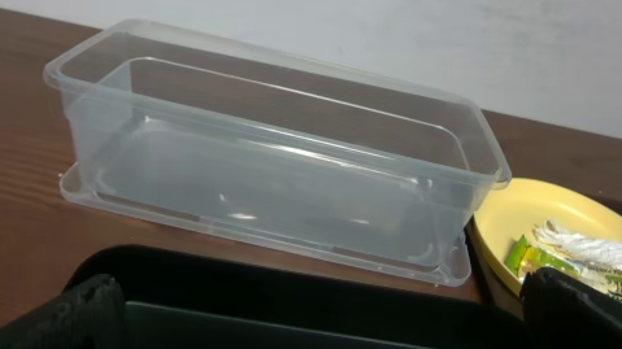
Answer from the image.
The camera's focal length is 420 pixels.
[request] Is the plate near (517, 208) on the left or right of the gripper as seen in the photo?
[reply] Right.
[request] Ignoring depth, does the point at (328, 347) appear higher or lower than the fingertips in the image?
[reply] Lower.
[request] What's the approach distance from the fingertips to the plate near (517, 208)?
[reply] 27.9 cm.
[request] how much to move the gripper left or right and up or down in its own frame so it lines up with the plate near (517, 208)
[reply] Right 19.8 cm, down 16.9 cm.
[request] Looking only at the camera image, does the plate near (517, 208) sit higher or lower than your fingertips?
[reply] Higher.
